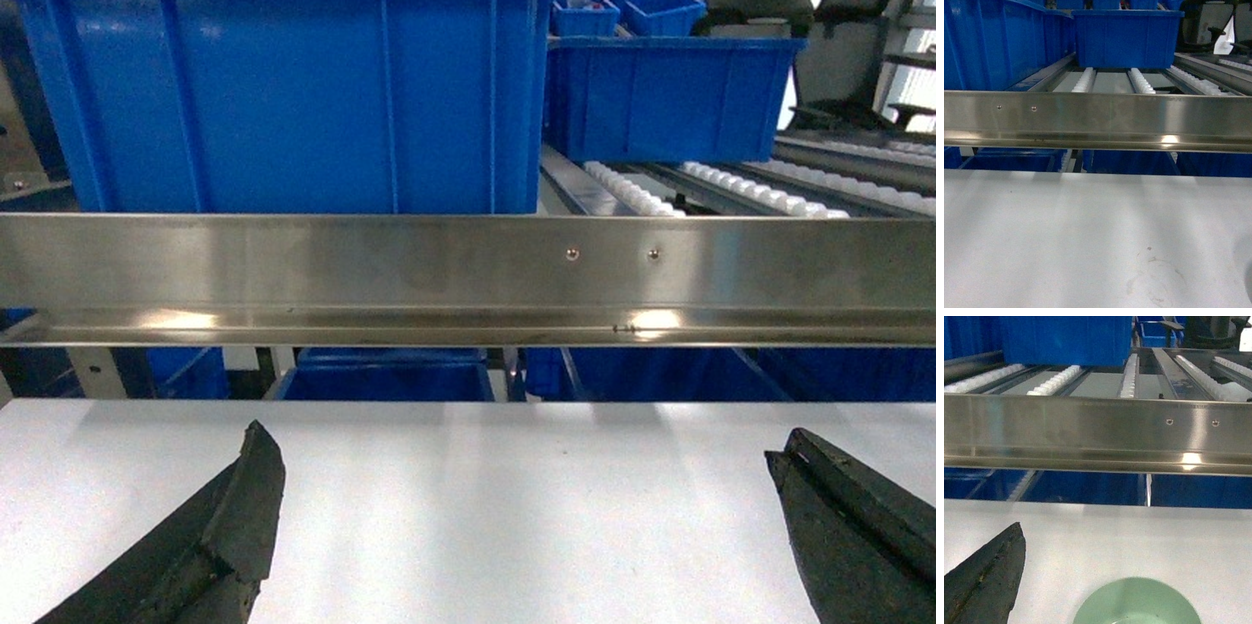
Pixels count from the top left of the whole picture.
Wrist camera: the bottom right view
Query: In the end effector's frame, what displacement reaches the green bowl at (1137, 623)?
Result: left 1 centimetre; down 26 centimetres; forward 14 centimetres
